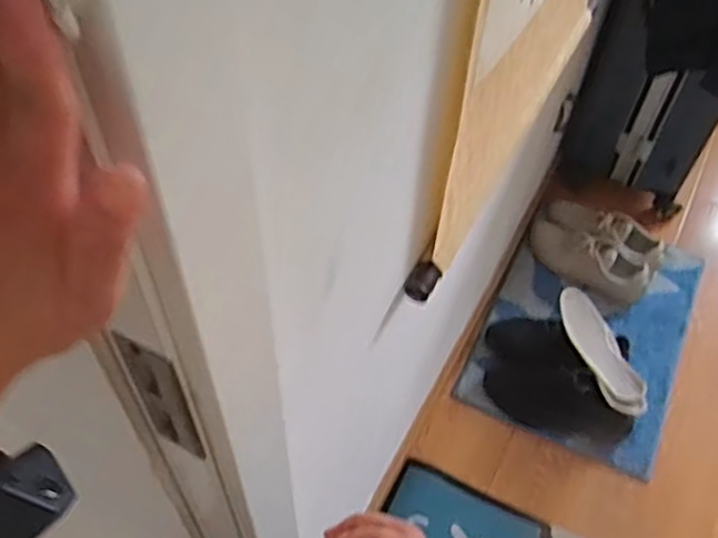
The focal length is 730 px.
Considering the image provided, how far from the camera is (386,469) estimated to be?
4.387 ft

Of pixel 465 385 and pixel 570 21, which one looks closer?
pixel 570 21

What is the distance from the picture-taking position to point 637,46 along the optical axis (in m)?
1.494

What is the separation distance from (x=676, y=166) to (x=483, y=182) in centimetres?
103.8

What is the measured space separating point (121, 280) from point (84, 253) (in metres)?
0.020

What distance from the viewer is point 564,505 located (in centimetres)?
145.3

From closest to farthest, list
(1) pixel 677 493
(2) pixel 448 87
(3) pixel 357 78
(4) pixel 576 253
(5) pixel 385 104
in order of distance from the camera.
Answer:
(3) pixel 357 78, (5) pixel 385 104, (2) pixel 448 87, (1) pixel 677 493, (4) pixel 576 253

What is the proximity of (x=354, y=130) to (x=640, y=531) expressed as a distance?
4.057ft

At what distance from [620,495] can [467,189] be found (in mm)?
924

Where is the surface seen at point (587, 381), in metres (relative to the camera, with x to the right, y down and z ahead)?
(0.446, 0.219, 1.434)

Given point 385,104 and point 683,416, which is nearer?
point 385,104

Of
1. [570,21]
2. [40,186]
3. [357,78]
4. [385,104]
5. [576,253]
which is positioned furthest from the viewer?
[576,253]

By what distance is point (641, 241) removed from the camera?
168.5cm

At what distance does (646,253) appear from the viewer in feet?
5.508

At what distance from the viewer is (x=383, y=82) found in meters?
0.484

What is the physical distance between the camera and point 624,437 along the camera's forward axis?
4.793 feet

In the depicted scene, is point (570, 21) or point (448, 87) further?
point (570, 21)

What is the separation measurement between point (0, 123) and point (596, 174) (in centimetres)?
161.6

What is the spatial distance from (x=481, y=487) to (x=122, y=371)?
1.178 m

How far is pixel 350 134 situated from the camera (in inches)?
18.61

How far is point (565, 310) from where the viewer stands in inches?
58.87

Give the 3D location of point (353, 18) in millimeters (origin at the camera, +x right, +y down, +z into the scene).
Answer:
(-3, -137, 398)

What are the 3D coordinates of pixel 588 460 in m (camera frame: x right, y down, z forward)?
(0.461, 0.385, 1.475)
